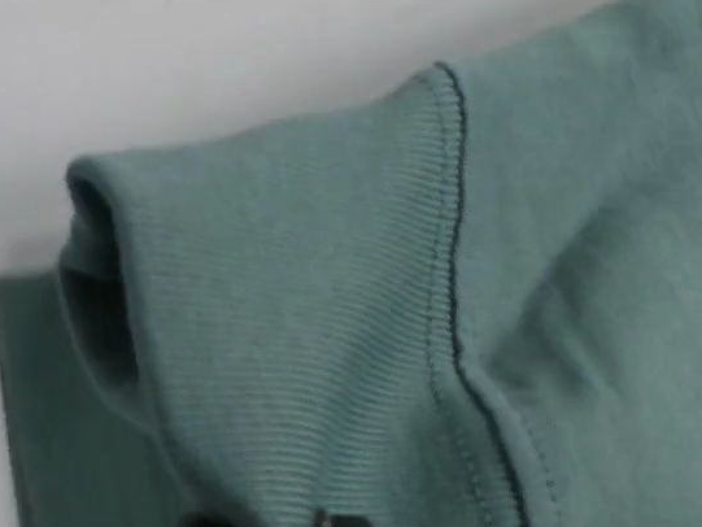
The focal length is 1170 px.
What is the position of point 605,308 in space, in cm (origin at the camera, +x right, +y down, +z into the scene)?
(4.2, 0.8, 19.9)

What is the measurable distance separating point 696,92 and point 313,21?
0.215 feet

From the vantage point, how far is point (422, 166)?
191mm

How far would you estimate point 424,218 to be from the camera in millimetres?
191

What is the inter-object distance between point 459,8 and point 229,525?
12.1 centimetres

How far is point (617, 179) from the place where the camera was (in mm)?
204

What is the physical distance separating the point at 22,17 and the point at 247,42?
4.0 centimetres

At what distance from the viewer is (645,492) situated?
7.77 inches

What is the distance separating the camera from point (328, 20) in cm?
20.5

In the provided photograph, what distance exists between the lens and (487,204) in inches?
7.71

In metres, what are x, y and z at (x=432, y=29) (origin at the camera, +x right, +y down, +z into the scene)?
(0.014, -0.040, 0.204)

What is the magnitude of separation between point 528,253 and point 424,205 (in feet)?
0.069

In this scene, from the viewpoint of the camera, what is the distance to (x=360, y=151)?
0.189 meters

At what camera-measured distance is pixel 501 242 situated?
19.7cm

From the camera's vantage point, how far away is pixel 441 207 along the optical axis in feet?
0.632

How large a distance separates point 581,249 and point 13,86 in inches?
4.01

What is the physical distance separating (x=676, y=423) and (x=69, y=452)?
0.101 m

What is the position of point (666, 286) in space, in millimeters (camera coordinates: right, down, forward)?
(52, 4, 201)
